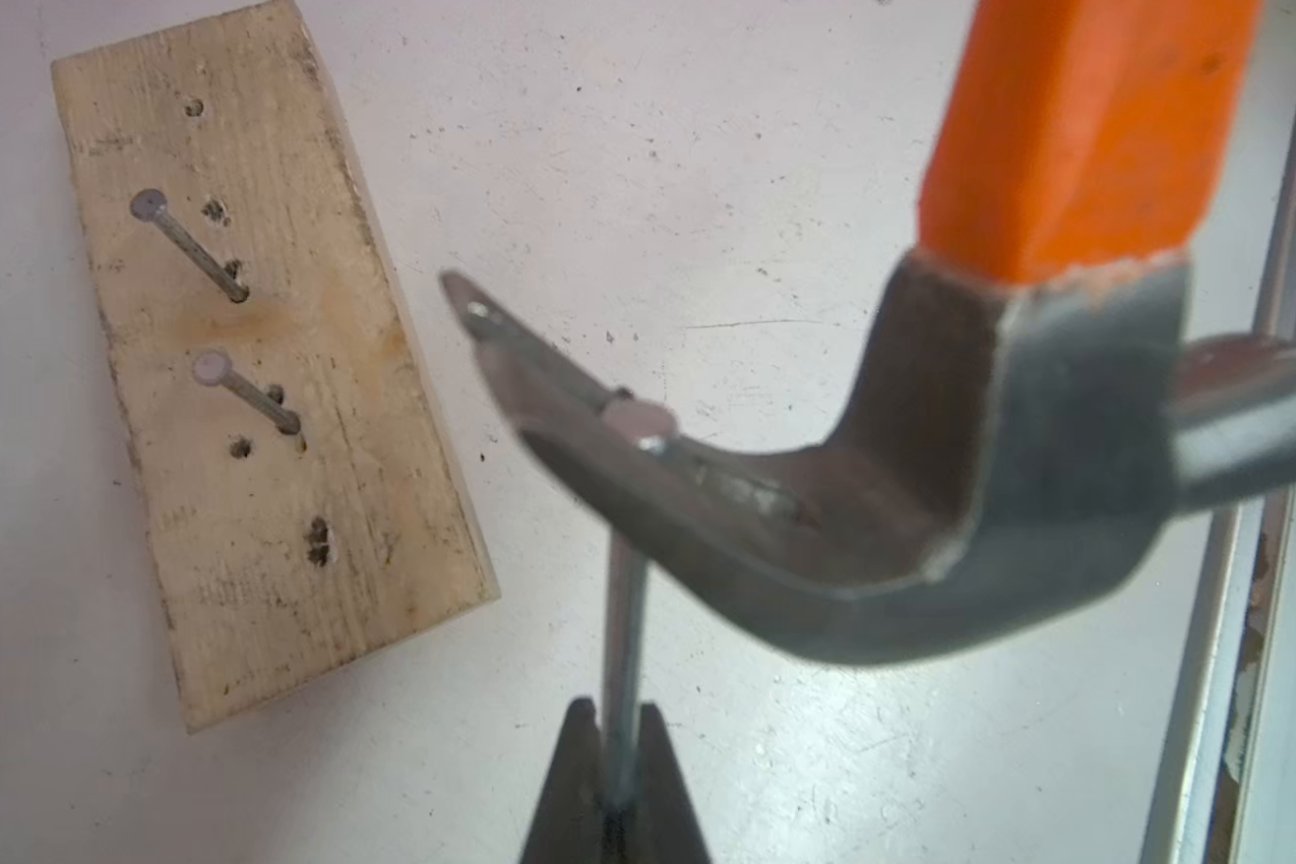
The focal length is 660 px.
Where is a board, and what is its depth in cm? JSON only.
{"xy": [322, 554], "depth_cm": 17.6}
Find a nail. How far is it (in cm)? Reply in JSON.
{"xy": [152, 206], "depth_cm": 15.3}
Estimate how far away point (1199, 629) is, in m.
0.223
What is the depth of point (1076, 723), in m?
0.213
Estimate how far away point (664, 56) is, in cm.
27.8
